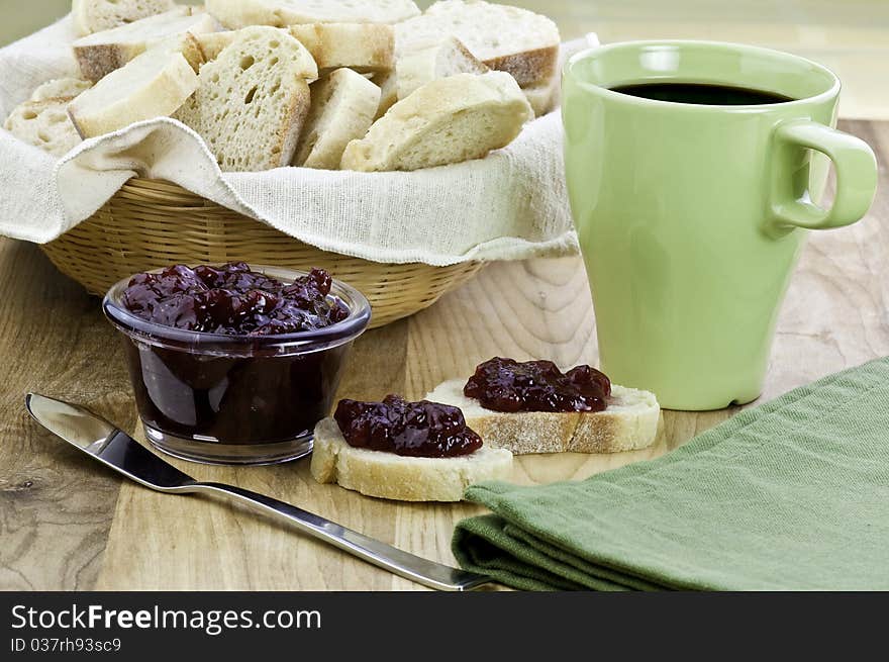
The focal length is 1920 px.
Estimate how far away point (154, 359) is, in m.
0.588
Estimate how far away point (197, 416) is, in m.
0.591
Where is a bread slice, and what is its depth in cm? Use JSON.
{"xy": [559, 426], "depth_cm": 60.9}
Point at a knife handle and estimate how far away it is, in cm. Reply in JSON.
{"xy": [352, 540], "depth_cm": 54.4}
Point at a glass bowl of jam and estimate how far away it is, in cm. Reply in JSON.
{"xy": [235, 356], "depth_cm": 57.7}
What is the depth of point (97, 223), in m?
0.665
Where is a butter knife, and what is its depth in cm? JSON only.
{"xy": [179, 482], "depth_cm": 57.3}
